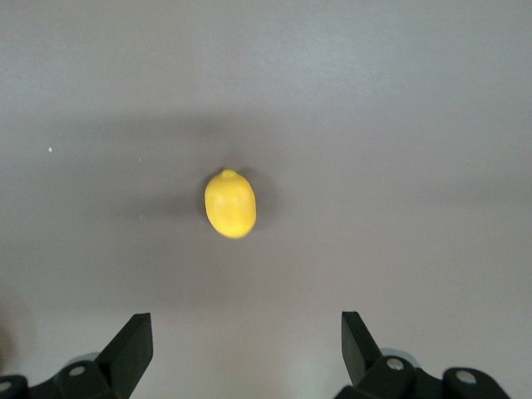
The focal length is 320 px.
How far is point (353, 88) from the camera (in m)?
0.403
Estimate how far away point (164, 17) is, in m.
0.375
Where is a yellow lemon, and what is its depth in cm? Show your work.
Location: (229, 195)
Opposite edges: (230, 169), (230, 237)
Size in pixels = 237 − 169 = 68 px
Actual size ≈ 8.6 cm
Depth = focal length × actual size / size in pixels = 320 × 8.6 / 68 = 40.5 cm
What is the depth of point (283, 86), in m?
0.401
